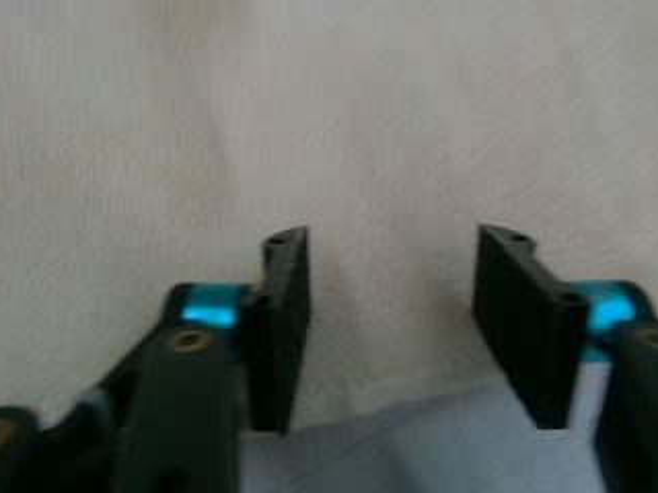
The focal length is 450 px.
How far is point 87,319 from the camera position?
0.400 feet

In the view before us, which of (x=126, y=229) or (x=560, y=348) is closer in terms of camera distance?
(x=560, y=348)

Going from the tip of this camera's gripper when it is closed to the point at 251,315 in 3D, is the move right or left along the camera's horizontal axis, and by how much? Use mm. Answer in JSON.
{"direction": "left", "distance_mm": 26}

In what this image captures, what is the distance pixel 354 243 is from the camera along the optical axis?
12.3 cm

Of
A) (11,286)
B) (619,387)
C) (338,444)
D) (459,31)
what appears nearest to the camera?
(619,387)

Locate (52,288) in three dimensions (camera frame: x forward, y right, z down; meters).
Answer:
(0.127, -0.077, 0.012)

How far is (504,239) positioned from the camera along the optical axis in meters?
0.088

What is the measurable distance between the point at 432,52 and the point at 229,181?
0.266 ft

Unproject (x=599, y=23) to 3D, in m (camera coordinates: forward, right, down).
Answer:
(0.148, 0.093, -0.076)

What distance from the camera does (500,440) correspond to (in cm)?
9.8

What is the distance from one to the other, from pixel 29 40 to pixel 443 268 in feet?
0.571

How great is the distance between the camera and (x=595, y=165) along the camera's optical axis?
0.410 ft

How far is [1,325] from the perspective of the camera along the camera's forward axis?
0.123 meters

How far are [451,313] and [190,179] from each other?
0.086 metres

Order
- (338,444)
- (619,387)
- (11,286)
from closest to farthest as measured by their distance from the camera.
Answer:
(619,387) < (338,444) < (11,286)

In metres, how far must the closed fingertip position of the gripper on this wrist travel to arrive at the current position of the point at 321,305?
0.018

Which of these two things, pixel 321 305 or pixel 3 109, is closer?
pixel 321 305

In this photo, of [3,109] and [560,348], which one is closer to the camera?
[560,348]

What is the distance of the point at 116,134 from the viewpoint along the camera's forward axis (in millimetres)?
148

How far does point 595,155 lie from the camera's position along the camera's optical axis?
127 mm

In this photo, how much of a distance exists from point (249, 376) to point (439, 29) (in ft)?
0.441

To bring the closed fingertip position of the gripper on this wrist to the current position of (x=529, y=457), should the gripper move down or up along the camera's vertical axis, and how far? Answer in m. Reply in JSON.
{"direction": "down", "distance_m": 0.040}

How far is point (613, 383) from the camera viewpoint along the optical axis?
0.213 feet

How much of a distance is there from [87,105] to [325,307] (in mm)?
111

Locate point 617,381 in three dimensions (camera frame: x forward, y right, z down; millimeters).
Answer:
(63, 42, 20)

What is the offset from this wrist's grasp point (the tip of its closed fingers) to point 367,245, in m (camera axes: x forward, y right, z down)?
(0.011, -0.003, -0.007)

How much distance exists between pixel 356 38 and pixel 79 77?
0.325ft
